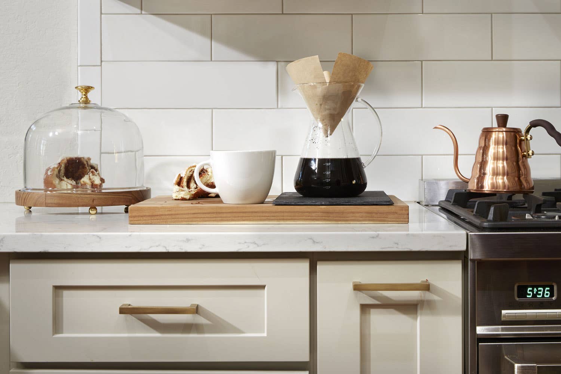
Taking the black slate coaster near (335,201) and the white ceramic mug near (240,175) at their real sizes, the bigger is the black slate coaster.
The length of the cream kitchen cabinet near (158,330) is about 0.51 meters.
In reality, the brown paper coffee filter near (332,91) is 0.14 meters wide.
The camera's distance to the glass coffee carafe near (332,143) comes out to 1.37 meters.
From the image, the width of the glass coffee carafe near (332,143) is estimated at 0.15 meters.
